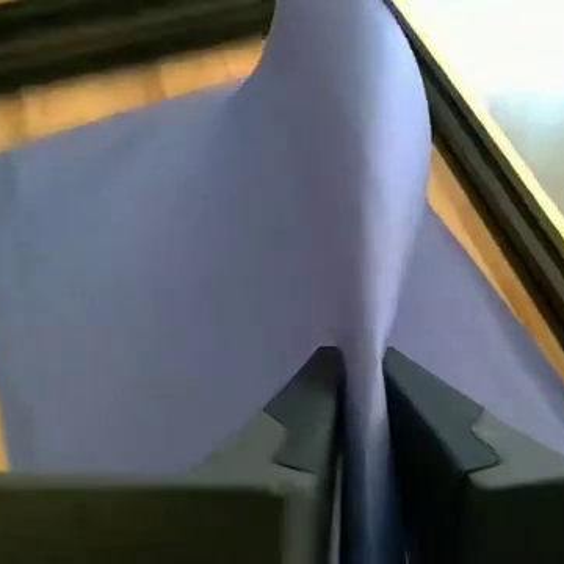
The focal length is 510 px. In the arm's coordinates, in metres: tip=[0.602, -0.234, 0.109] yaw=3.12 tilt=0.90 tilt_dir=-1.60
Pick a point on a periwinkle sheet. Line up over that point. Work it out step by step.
Periwinkle sheet: at (202, 268)
Spot straight below the gripper: (361, 370)
Gap right in the picture ≈ -0.064 m
Gap up in the picture ≈ 0.094 m
Picture right, in the arm's axes = (cos(yaw), sin(yaw)) = (cos(3.12), sin(3.12)) = (-1.000, 0.022)
Picture up, in the arm's axes = (-sin(yaw), cos(yaw)) = (-0.022, -1.000)
Move = gap right × picture right + gap up × picture up = -0.064 × (-1.000, 0.022) + 0.094 × (-0.022, -1.000) = (0.062, -0.095) m
New position = tip + move = (0.602, -0.234) + (0.062, -0.095) = (0.664, -0.329) m
Distance to move = √(0.062² + (-0.095)²) = 0.113 m
Lined up before moving (within 0.02 m)? 0.113 ≥ 0.02, so no
